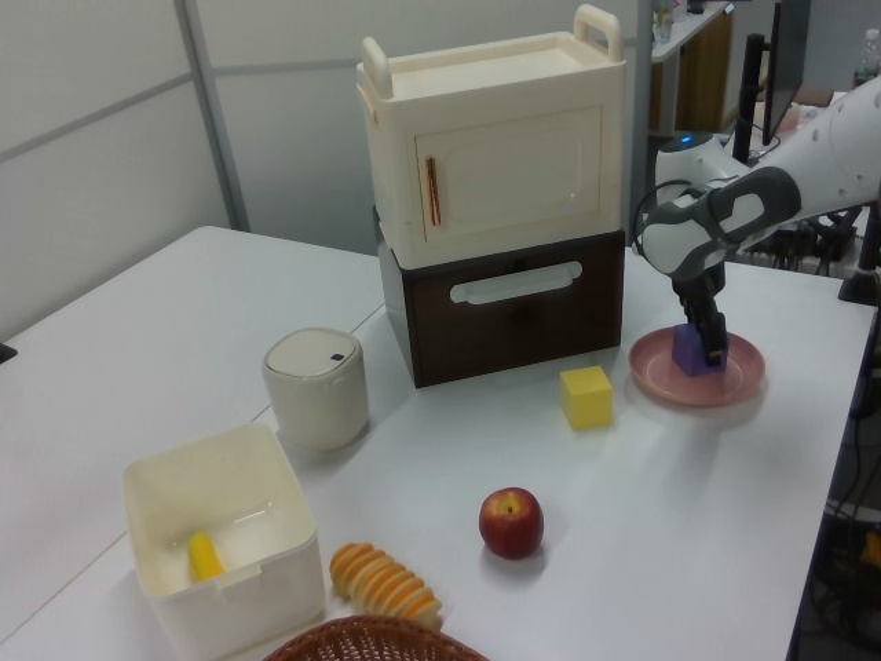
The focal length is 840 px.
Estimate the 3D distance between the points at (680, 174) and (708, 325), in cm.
22.9
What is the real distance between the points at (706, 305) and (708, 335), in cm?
4.4
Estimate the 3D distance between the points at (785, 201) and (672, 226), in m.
0.166
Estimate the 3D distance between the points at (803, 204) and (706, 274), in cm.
32.9
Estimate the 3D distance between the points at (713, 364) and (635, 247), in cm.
21.1
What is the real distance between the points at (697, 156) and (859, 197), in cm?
27.6
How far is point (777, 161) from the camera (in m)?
0.864
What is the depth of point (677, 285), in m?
1.213
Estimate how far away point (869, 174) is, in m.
0.790
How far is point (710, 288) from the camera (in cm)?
119.3
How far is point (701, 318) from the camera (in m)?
1.226
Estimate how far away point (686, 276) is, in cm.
103.9
